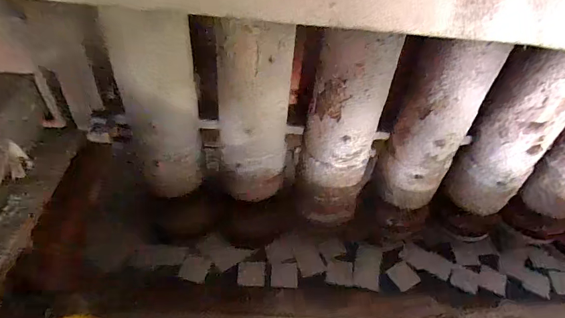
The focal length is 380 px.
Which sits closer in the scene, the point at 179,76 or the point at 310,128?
the point at 179,76

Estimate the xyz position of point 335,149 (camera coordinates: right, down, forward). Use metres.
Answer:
(0.073, -0.013, 0.520)

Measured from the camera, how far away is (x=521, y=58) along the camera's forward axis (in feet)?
1.515

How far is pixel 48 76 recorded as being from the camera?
480mm

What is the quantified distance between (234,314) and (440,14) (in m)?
0.529

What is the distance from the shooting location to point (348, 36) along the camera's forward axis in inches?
16.23

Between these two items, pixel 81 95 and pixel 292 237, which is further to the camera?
pixel 292 237

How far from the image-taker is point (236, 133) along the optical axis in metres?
0.508

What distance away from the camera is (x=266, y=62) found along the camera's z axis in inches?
17.08

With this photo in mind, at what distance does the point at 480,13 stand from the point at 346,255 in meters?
0.463

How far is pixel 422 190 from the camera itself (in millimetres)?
571

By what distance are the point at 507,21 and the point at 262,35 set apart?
9.44 inches

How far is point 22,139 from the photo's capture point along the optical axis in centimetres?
47.8

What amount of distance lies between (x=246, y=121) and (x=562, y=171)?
1.570ft

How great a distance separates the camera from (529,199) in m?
0.614

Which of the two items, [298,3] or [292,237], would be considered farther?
[292,237]

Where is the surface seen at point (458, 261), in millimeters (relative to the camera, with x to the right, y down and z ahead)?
(321, 188, 685)

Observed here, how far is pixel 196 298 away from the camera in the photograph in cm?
62.5

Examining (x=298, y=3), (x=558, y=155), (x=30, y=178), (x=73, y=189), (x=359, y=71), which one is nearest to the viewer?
(x=298, y=3)

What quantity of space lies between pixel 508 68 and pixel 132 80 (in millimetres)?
469

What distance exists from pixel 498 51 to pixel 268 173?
33.3 centimetres

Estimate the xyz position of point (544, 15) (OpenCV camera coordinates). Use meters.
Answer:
(0.241, -0.132, 0.346)

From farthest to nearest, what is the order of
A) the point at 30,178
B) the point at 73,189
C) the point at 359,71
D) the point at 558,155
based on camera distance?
the point at 73,189 > the point at 558,155 > the point at 30,178 > the point at 359,71
